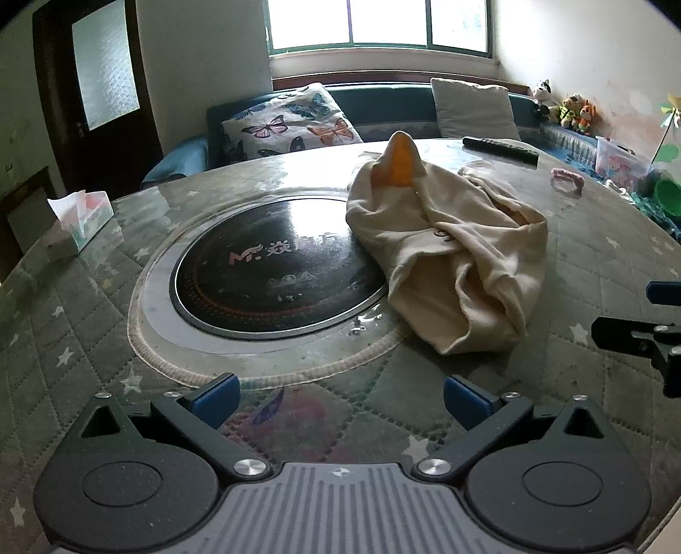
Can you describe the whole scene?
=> A table with a quilted-looking cover fills most of the view, with a round black panel set into it and a crumpled cream cloth item on top. Behind it are a blue sofa with cushions, some stuffed toys, a window and a dark door. Dark gripper parts with blue tips are visible in the foreground.
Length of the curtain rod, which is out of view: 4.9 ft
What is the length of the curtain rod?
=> The curtain rod is 4.9 ft long.
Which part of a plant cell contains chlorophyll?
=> The chloroplast
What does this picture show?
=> A gripper faces a covered table with a crumpled cream cloth item lying beside a round black panel, in a room with a sofa.
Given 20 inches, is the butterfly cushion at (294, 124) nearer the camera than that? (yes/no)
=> no
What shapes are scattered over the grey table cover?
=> White stars
